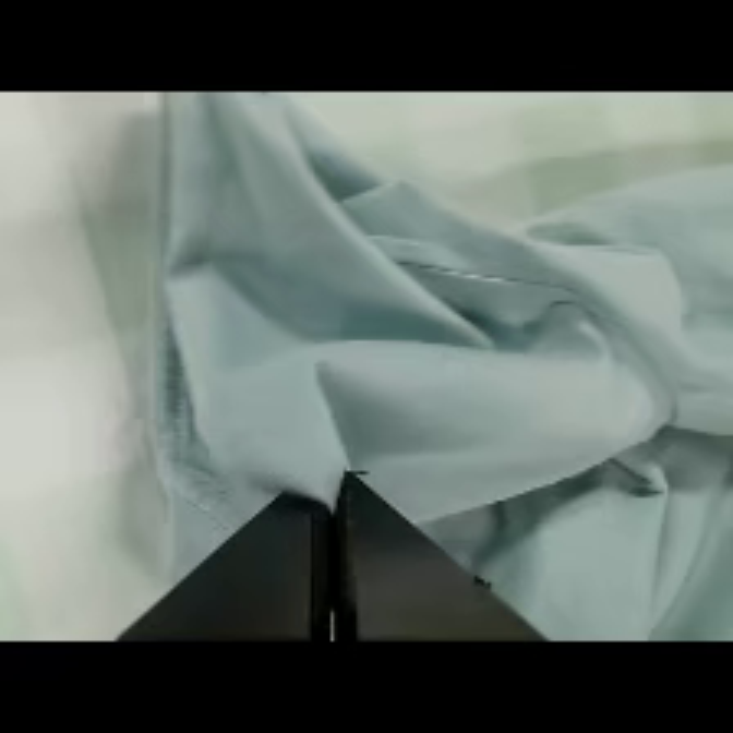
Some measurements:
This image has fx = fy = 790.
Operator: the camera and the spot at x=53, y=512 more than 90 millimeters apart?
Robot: Yes
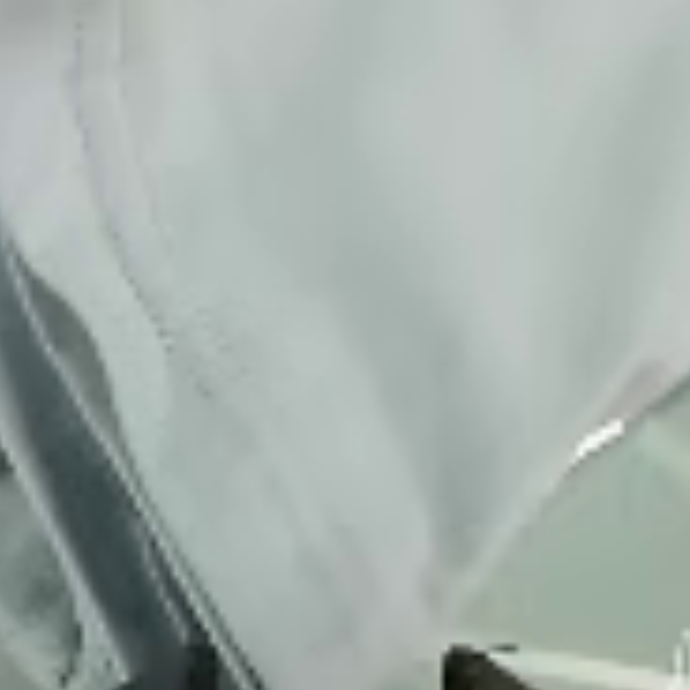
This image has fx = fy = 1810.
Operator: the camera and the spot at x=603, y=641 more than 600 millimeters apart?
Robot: No
